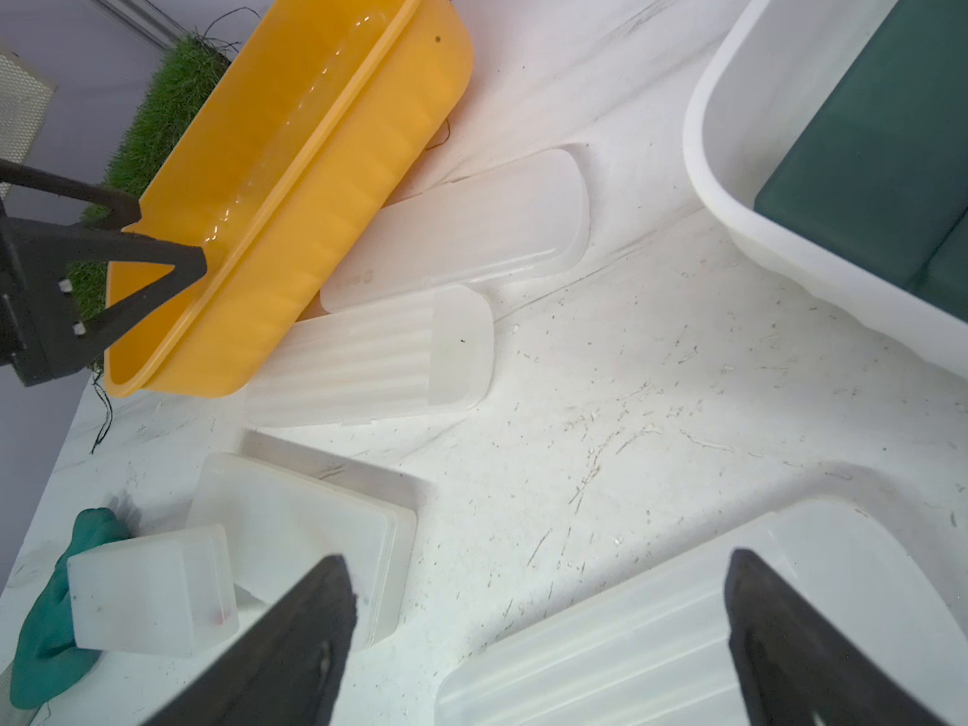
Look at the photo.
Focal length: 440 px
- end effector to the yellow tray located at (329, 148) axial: 23.6 centimetres
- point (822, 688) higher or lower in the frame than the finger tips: lower
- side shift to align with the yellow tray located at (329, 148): 13.3 centimetres to the left
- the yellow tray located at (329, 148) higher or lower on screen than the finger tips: higher
